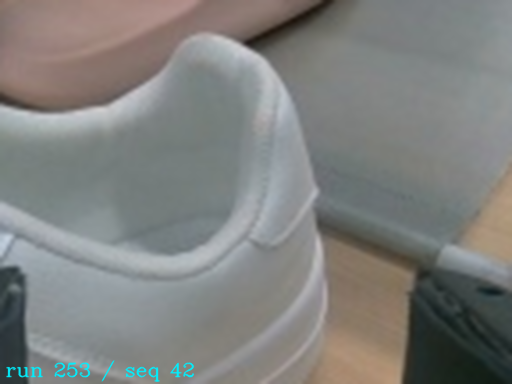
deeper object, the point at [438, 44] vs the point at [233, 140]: The point at [438, 44]
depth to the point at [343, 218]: 302 millimeters
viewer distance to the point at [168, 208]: 250 millimeters
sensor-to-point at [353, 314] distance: 272 millimeters
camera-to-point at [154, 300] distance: 181 millimeters
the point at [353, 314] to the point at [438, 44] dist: 183 millimeters
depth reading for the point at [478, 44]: 404 millimeters
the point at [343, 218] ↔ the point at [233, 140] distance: 95 millimeters
